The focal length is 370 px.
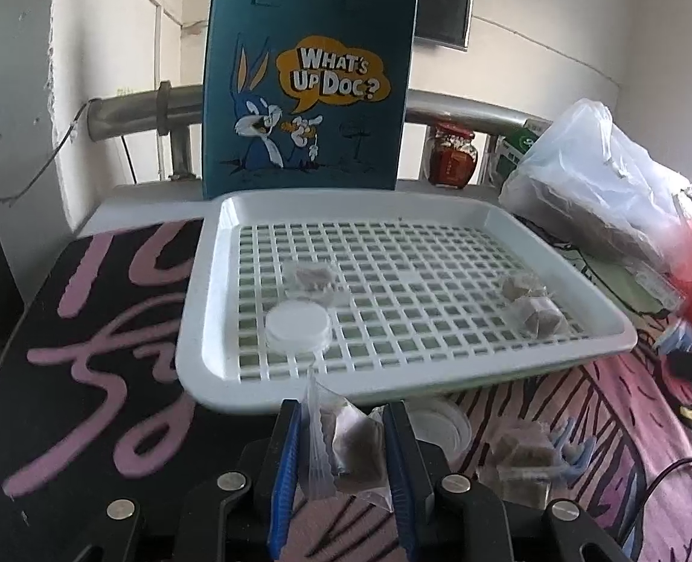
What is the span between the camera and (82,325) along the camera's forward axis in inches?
8.41

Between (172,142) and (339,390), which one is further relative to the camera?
(172,142)

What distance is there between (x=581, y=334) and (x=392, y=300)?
160 mm

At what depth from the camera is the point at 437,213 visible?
1.294ft

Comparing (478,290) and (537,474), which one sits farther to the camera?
(478,290)

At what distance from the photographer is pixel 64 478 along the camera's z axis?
0.122 meters

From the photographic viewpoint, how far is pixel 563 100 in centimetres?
173.7

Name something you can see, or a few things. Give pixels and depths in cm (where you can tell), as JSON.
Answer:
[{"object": "white lid", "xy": [297, 326], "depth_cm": 20.8}, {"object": "white tray", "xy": [398, 382], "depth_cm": 16.2}, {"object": "clear packet", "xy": [347, 448]}]

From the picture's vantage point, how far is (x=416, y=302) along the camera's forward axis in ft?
0.860

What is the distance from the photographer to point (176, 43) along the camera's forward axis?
1069mm

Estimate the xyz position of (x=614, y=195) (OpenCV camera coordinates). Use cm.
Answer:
(37.8, -13.1, 41.6)

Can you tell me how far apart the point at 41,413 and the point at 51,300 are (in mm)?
121

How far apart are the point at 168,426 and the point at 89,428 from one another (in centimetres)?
4.7

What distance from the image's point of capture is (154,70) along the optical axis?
0.768 m

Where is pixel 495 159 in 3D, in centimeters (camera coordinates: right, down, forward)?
(26.2, -21.9, 59.4)

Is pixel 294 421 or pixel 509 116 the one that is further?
pixel 509 116

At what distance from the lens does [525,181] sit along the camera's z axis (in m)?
0.471

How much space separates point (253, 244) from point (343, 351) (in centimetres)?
14.6
